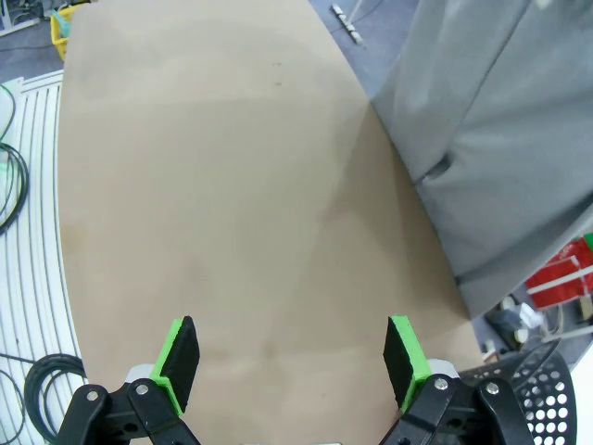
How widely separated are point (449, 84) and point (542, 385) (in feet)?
1.561

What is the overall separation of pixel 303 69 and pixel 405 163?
276 millimetres

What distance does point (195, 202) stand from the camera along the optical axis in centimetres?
46.6

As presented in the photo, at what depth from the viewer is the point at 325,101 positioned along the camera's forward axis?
610 millimetres

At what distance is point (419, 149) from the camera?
0.560 m

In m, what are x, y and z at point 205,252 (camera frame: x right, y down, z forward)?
(-0.123, 0.025, 0.445)

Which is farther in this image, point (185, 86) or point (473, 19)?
point (185, 86)

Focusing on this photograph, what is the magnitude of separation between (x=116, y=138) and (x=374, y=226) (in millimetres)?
440

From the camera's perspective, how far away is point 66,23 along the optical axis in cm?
128.4

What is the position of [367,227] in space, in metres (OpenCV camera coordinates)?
(0.115, -0.011, 0.537)

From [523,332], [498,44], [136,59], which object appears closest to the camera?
[498,44]

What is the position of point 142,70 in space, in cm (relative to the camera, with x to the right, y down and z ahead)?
(-27.9, -29.6, 51.7)

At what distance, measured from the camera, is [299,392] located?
416 mm

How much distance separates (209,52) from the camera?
57.6cm

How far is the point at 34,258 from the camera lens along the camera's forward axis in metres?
0.483

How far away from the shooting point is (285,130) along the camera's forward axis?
557mm

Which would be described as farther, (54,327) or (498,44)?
(54,327)

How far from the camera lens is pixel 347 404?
428 mm

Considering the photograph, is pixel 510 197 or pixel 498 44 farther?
pixel 510 197

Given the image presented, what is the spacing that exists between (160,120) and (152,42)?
211 millimetres

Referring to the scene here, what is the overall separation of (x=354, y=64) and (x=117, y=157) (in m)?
1.925

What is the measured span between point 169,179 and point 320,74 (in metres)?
0.379

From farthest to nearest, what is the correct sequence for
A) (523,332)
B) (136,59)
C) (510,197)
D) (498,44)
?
(523,332)
(136,59)
(510,197)
(498,44)
